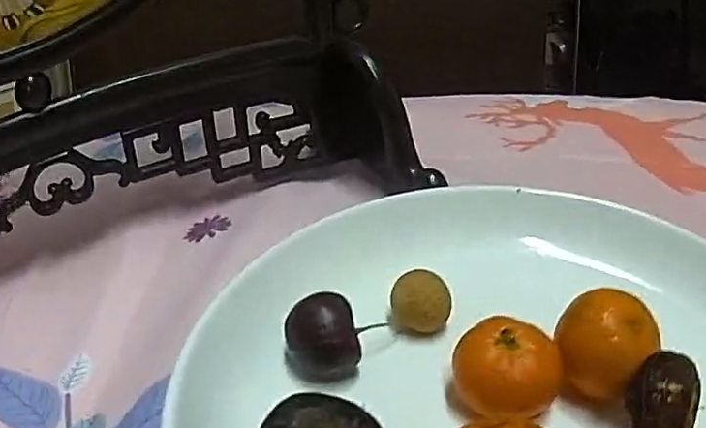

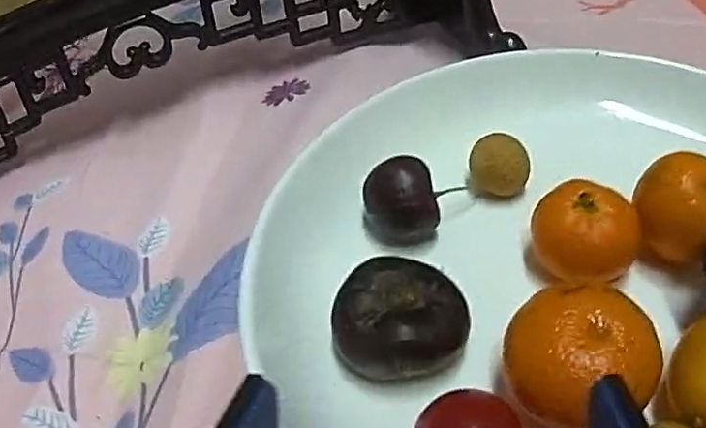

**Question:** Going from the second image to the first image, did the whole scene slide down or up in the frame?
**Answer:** down

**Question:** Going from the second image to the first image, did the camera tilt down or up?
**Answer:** up

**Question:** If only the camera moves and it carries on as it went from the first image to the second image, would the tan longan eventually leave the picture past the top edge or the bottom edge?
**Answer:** the top edge

